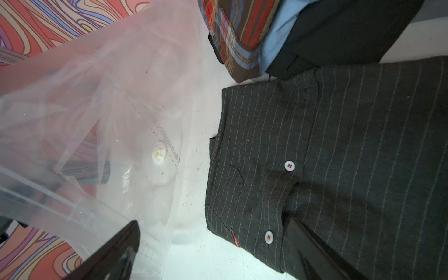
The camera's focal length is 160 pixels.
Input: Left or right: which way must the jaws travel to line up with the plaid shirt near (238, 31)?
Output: Right
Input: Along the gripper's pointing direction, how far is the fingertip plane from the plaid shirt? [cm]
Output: 13.6cm
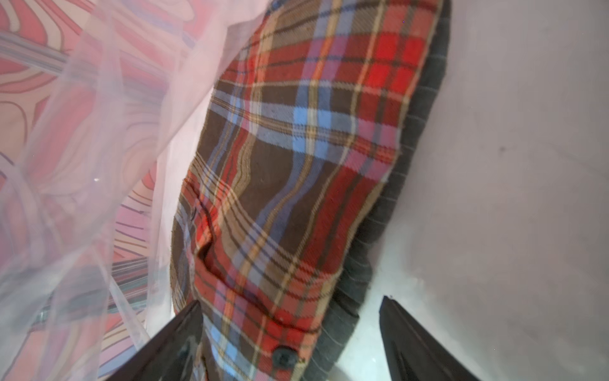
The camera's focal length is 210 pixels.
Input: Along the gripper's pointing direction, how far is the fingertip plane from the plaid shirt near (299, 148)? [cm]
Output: 4.8cm
